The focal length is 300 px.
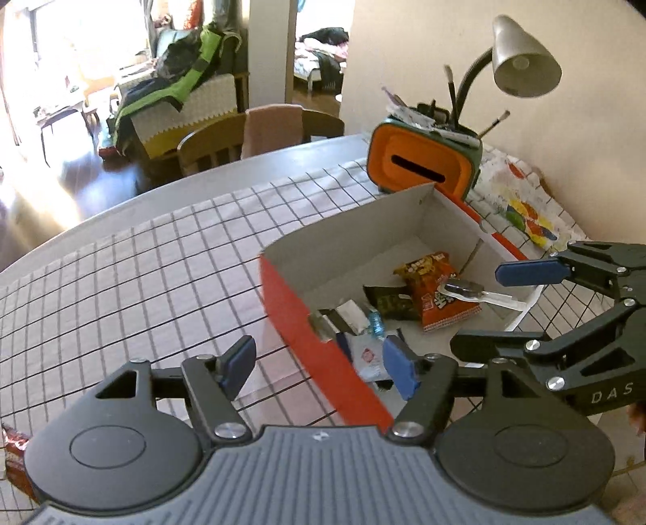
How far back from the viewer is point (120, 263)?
39.7cm

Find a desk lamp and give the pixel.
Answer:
[521,60]

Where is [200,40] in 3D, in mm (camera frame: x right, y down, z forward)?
(-763, -1454, 1406)

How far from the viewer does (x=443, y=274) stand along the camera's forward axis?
1.270 ft

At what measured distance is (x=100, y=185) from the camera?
1.821 meters

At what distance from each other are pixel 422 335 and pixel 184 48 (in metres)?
2.086

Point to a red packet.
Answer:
(16, 460)

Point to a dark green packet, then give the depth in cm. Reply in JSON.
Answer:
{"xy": [389, 303], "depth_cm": 35.4}

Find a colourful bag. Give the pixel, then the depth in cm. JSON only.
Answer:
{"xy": [525, 210], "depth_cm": 54.1}

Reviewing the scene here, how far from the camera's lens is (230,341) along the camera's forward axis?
0.341 m

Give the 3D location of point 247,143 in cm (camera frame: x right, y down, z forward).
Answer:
(-19.2, -33.2, 73.3)

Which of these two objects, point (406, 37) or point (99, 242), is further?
point (406, 37)

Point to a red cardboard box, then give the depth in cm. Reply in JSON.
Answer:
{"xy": [321, 347], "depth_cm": 25.1}

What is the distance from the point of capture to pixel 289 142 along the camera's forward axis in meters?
0.763

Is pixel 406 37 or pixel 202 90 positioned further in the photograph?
pixel 202 90

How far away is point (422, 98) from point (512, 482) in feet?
3.408

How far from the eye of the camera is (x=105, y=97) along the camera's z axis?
2.705 meters

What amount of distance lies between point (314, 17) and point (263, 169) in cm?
373.2

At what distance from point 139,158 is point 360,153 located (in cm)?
166.5

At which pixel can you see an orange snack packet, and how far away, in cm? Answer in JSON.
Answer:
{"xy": [438, 295], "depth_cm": 36.5}

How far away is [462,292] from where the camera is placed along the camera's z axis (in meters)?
0.338

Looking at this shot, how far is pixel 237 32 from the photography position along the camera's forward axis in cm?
148.0
